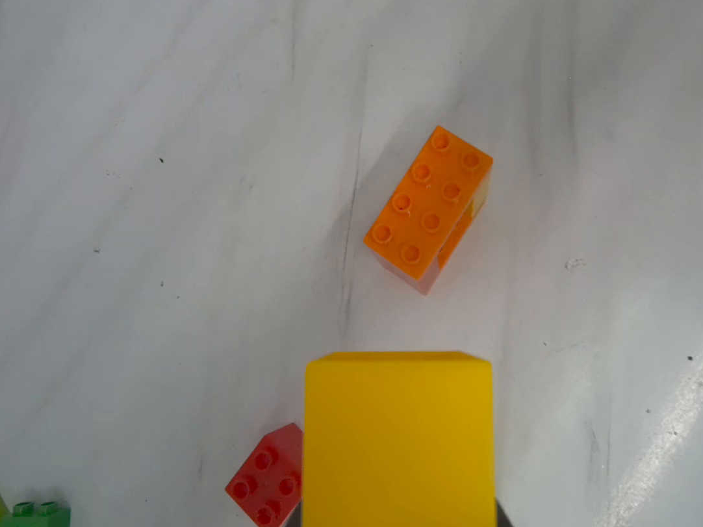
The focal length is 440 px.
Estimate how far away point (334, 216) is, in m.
0.267
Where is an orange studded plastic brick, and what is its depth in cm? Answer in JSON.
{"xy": [427, 201], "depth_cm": 20.1}
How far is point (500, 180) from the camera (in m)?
0.257
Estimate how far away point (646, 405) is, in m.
0.229
